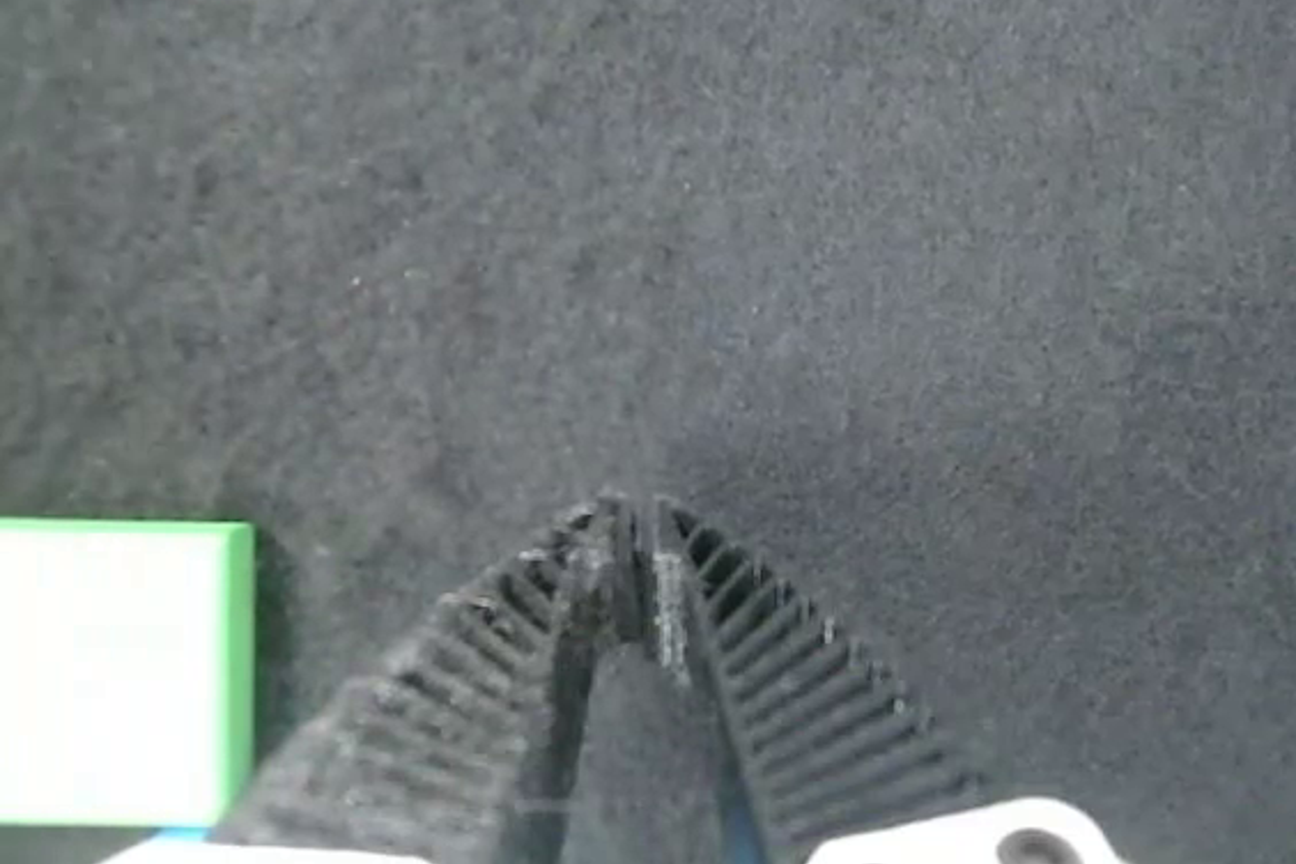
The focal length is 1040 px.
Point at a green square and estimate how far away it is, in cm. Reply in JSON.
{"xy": [116, 672], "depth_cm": 12.0}
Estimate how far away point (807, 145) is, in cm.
13.5
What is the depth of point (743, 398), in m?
0.14
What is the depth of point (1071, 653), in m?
0.14
